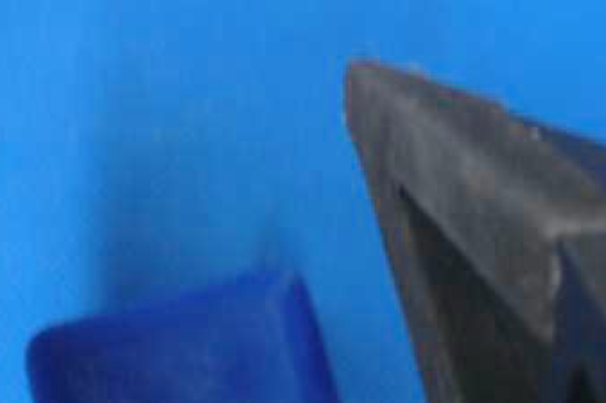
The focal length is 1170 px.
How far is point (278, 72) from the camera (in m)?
0.214
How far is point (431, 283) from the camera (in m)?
0.133
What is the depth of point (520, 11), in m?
0.216
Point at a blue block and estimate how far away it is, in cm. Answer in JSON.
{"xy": [178, 366], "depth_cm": 15.5}
